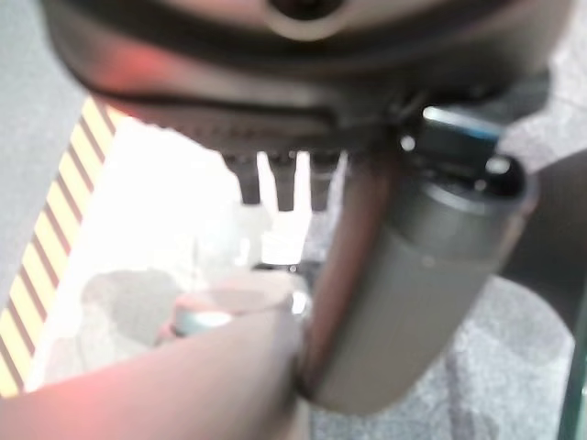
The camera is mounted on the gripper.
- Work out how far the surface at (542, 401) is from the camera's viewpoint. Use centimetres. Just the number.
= 51.0
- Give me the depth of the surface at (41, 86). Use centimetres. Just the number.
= 48.2
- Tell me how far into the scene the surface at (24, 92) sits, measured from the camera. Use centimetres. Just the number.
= 47.8
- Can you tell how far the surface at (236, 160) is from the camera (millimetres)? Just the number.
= 125
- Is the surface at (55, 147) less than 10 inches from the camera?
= nope
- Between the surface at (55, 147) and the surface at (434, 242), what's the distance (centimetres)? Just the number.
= 64.1
